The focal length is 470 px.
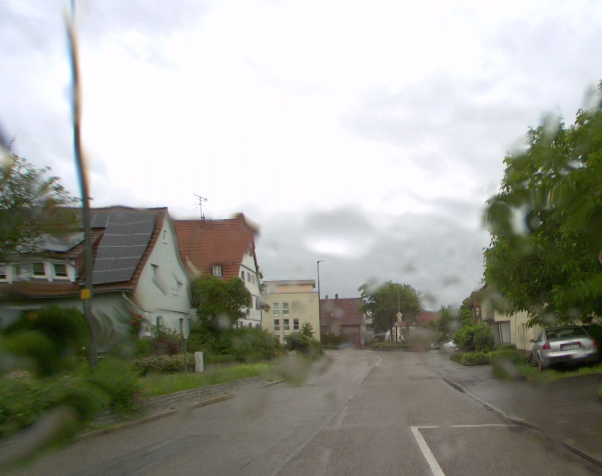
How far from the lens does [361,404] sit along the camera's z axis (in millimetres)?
11003

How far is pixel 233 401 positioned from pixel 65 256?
587 inches

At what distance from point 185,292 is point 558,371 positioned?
22.2 metres

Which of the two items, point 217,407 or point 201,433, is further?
point 217,407

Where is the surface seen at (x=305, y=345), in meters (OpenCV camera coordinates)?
(0.29, 7.41, 32.76)

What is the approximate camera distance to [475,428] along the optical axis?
7259 millimetres

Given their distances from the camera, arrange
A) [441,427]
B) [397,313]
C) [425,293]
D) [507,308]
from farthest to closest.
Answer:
[397,313]
[425,293]
[507,308]
[441,427]

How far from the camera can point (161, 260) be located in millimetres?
27031

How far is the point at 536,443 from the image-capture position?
596 cm

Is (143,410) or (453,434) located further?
(143,410)

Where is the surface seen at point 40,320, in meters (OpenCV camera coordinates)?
(-10.52, 3.55, 21.62)

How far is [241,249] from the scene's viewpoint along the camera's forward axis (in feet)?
143

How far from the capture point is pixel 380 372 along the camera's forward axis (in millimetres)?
22199

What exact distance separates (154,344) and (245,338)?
10.2 m

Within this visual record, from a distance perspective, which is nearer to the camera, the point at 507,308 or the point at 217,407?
the point at 217,407

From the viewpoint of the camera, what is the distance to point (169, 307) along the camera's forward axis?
27.3 m

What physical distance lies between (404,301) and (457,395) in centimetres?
4766

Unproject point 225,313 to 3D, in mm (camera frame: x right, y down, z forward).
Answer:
(-4389, 4539, 29389)

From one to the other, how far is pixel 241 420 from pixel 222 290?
2049cm

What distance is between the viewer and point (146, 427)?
8953mm

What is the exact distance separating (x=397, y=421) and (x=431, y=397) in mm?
3794

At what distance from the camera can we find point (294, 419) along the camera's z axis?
912 cm

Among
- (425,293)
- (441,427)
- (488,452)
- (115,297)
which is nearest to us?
(488,452)
